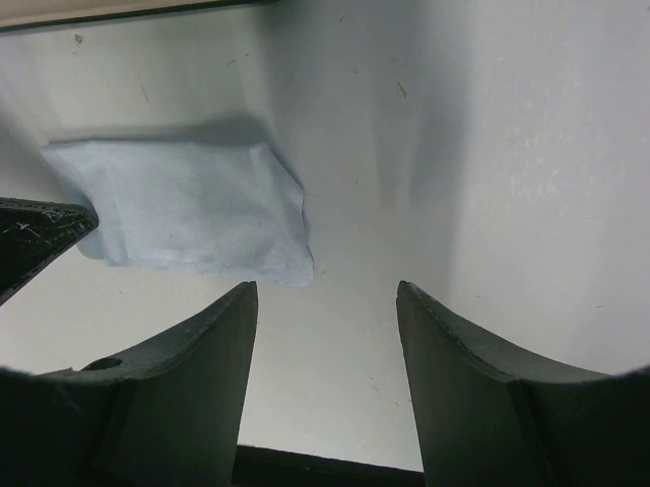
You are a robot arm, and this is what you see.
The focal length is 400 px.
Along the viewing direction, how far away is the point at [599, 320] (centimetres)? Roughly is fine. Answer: approx. 16 centimeters
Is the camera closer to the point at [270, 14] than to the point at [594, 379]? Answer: no
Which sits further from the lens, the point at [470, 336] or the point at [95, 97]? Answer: the point at [95, 97]
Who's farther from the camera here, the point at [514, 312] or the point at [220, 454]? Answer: the point at [514, 312]
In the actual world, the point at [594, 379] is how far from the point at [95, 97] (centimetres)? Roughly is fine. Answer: approx. 21 centimeters
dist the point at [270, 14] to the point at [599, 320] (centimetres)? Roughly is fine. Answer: approx. 18 centimeters
